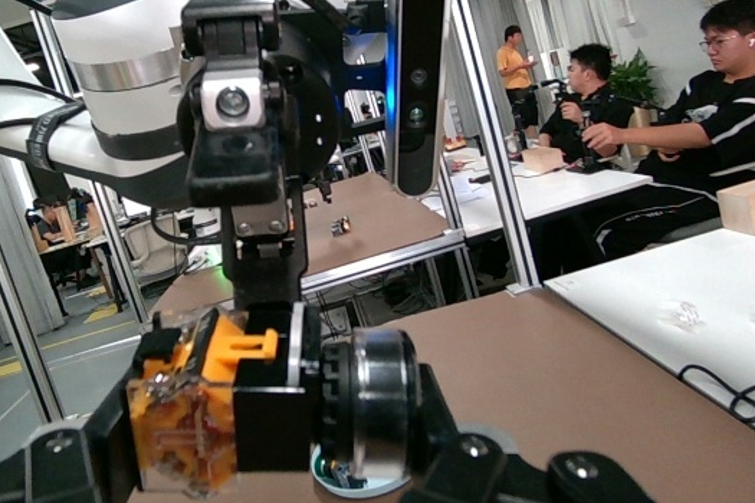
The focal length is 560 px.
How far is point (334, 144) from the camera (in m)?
0.24
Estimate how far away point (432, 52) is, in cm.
20.7
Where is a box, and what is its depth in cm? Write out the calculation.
Location: (748, 204)
Edges: (748, 183), (748, 233)
Size in the image = 233 - 183 = 50 px
Actual size ≈ 12.0 cm
Distance from the camera = focal length * actual size / size in the image = 560 * 12.0 / 50 = 134.4 cm
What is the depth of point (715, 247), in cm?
123.8
